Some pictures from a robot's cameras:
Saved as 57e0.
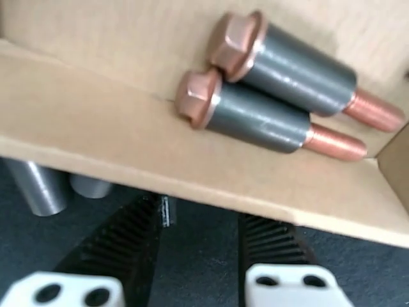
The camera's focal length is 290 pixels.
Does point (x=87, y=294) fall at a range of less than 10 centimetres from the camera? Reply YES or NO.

YES

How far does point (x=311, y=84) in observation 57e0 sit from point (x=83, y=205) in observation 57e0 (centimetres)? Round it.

11

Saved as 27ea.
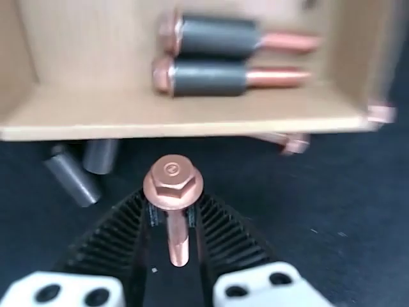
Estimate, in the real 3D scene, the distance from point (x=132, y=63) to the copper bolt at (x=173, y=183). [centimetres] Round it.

6

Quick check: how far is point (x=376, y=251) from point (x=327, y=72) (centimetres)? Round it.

13

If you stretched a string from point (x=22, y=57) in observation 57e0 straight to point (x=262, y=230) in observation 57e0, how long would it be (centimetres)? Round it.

9

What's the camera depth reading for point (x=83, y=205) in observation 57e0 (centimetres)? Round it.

13

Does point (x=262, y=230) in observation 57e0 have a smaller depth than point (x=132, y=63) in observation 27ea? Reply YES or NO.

YES

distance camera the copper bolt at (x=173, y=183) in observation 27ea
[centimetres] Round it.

11

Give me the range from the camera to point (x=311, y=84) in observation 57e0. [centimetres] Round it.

9

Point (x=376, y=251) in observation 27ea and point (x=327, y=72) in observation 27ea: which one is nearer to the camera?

point (x=327, y=72) in observation 27ea

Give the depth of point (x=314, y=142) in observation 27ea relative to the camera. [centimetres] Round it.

15

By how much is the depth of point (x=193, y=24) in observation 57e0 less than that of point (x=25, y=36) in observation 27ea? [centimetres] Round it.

4

